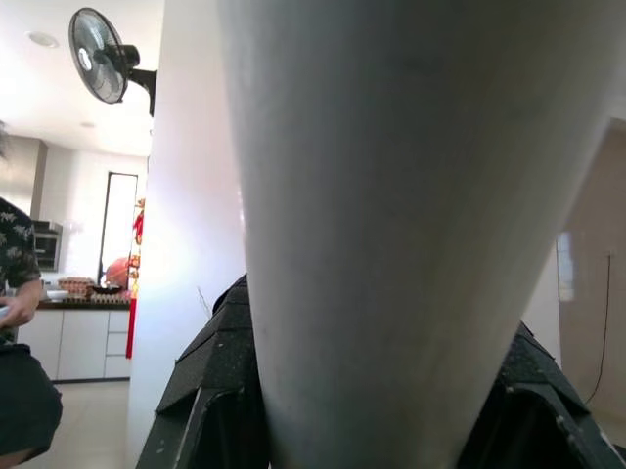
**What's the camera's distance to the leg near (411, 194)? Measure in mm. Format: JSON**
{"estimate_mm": 47}

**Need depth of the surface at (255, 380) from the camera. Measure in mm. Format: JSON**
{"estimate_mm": 62}

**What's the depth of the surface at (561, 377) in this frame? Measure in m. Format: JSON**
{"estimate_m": 0.063}

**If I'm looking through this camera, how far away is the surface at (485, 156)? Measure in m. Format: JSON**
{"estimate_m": 0.045}

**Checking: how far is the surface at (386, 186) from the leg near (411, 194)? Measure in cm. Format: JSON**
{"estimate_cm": 0.3}

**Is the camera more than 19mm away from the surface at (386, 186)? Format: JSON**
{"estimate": true}

